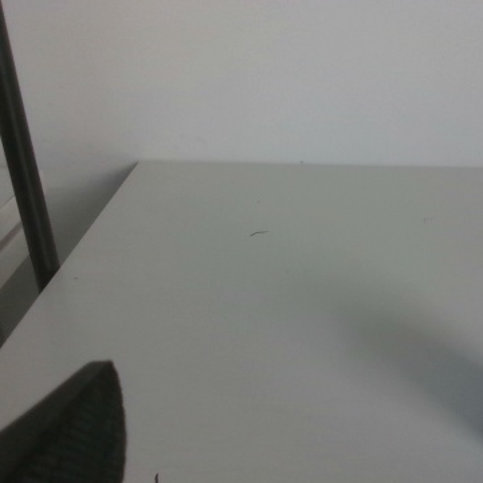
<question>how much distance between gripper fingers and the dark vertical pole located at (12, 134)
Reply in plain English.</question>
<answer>It's 37.6 cm.</answer>
